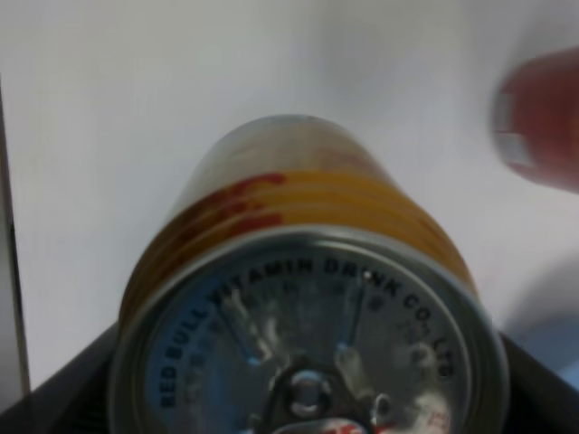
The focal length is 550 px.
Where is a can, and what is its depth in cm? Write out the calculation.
Location: (536, 119)
Edge pixels: (536, 59), (536, 182)
Apparent size = 182 - 59 = 123 px
Real size ≈ 5.8 cm
Distance from the camera = focal length · real size / apparent size = 550 · 5.8 / 123 = 25.9 cm
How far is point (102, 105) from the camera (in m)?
0.27
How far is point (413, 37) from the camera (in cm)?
27.0
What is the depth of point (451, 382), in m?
0.09
